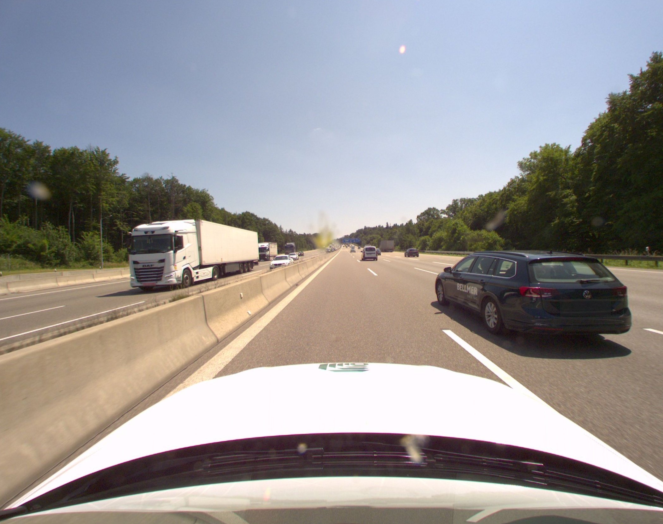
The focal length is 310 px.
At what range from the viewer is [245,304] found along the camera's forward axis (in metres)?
7.12

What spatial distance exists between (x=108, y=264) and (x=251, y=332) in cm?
6710

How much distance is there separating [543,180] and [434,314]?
151 feet

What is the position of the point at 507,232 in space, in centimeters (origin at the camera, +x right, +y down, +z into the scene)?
(3718, -609, 6355)

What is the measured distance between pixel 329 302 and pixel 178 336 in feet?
15.8

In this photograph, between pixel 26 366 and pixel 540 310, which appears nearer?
pixel 26 366

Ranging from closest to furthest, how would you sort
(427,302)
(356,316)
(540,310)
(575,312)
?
(575,312) < (540,310) < (356,316) < (427,302)

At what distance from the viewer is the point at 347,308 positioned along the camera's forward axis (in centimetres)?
784

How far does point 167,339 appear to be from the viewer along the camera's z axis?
405cm

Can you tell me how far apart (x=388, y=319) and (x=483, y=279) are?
204cm

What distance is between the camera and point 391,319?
21.4 feet

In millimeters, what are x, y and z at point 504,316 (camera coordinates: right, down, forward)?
(2832, 871, 4987)

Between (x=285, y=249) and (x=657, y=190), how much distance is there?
215 ft

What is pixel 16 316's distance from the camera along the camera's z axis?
5.07 metres

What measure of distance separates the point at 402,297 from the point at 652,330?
6.24 m

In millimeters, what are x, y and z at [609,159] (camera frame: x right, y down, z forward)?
(31469, -11451, 33221)

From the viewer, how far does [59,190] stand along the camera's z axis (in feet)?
232

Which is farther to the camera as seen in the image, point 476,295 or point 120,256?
point 120,256

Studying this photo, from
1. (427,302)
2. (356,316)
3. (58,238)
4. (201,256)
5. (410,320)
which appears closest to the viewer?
(410,320)

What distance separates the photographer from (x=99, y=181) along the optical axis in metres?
76.3

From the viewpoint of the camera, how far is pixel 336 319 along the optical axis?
6.68 m

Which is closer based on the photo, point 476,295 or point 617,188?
point 476,295

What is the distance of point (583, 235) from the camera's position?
3856 centimetres
